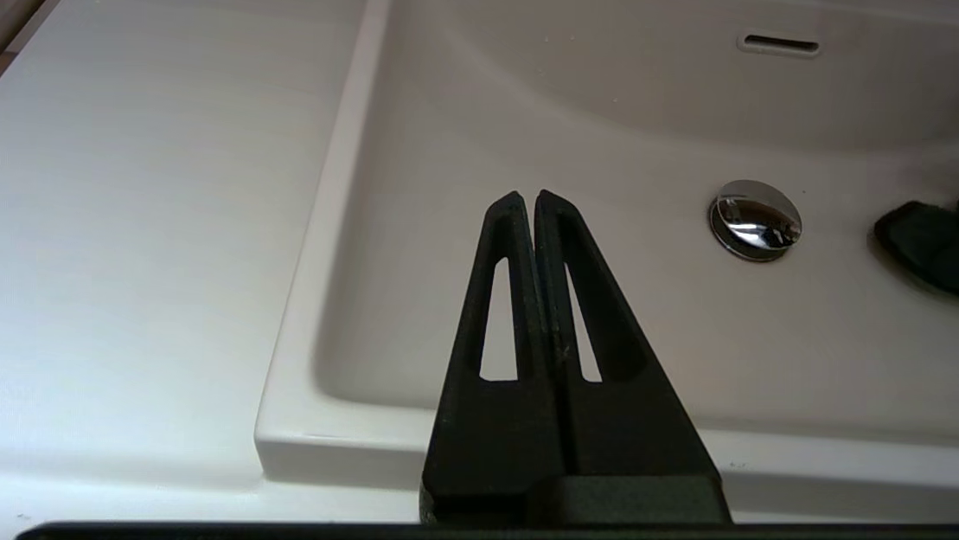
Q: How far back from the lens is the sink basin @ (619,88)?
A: 45.4 centimetres.
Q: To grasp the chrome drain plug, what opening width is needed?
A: 6.8 centimetres.
